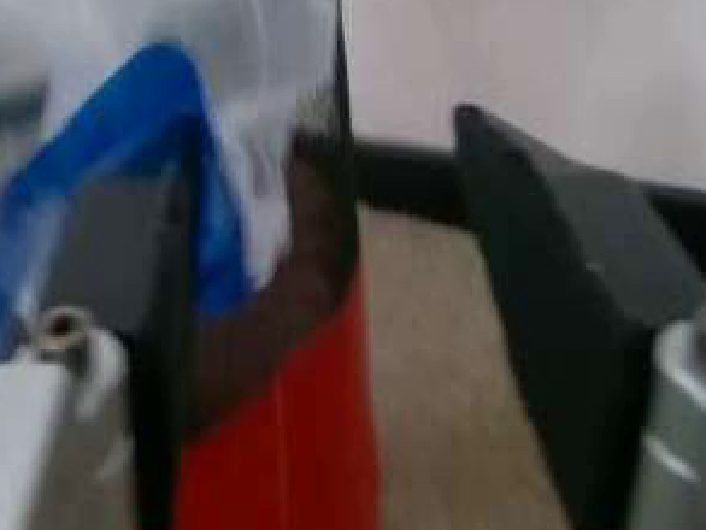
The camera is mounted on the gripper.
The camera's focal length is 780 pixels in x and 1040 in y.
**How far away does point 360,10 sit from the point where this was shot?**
Point 360,10 sits about 657 mm away.

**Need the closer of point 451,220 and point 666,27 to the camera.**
Point 666,27 is closer.

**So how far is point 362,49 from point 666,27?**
~241 mm

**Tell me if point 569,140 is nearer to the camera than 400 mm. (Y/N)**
N

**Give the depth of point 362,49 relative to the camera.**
Depth: 674 mm.

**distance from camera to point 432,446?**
Roughly 534 mm.

